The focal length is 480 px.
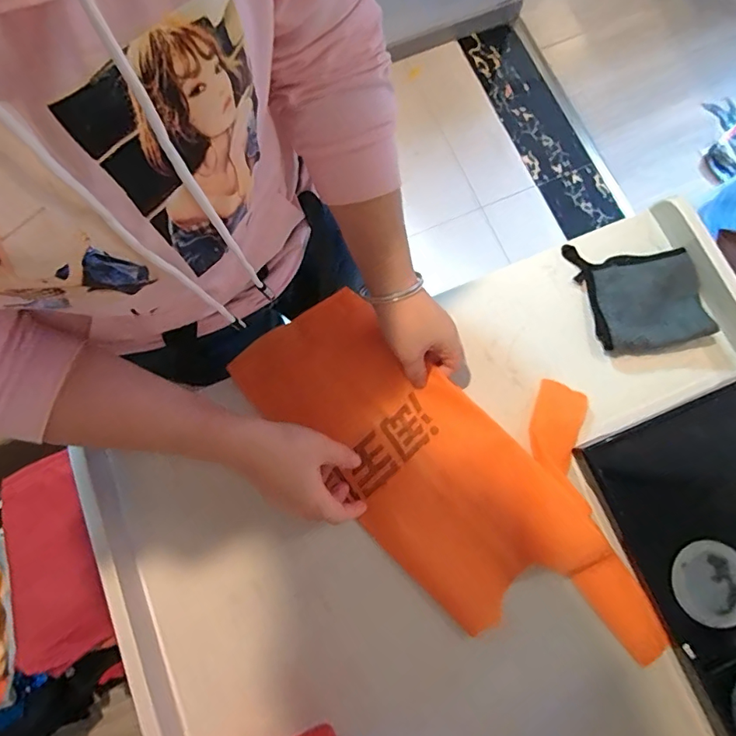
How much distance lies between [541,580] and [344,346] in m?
0.318

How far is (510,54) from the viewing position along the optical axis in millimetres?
1670

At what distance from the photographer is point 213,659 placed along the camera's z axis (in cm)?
49.1

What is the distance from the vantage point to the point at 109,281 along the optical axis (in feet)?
0.860

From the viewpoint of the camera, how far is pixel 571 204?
60.72 inches

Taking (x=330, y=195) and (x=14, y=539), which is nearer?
(x=330, y=195)

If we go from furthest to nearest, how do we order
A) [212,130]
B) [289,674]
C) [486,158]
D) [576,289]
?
[486,158] > [576,289] > [289,674] > [212,130]

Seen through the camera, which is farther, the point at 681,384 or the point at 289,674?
the point at 681,384

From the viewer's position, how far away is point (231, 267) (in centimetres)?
34.6

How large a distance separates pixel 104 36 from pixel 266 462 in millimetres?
316

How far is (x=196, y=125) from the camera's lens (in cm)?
22.1

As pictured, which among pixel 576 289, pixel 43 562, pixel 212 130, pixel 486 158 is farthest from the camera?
pixel 486 158

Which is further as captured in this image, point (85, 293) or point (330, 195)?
point (330, 195)

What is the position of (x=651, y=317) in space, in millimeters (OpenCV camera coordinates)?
(311, -57, 526)

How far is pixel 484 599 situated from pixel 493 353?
10.01 inches

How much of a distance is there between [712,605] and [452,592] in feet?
0.866

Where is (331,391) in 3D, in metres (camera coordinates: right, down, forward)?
(-0.039, 0.023, 0.509)

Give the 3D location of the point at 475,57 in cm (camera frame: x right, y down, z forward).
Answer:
(37.9, -109.9, 162.2)

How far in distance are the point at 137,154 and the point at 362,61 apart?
0.200 meters

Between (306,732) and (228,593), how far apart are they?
0.145 meters

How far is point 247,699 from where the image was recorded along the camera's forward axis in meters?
0.482

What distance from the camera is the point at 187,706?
0.485m

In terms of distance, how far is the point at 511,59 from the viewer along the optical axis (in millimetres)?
1663
